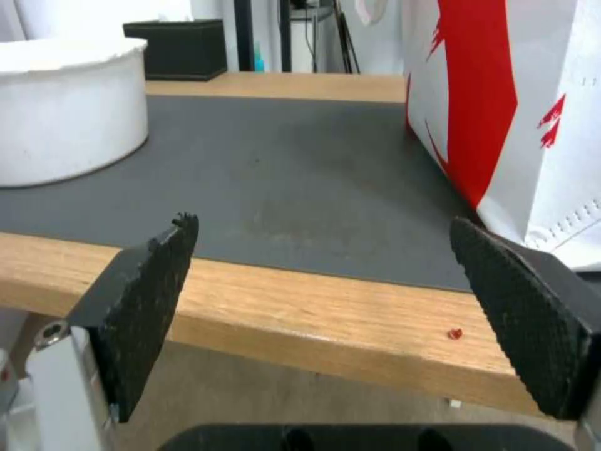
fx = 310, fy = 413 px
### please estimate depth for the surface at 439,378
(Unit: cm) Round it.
19 centimetres.

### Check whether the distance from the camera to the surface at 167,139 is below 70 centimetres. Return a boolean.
true

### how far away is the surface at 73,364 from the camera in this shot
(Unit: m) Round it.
I'd estimate 0.06 metres.

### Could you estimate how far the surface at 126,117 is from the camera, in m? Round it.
The depth is 0.39 metres.

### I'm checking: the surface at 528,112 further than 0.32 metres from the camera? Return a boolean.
false

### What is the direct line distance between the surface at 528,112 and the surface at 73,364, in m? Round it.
Around 0.25 metres, point to point.

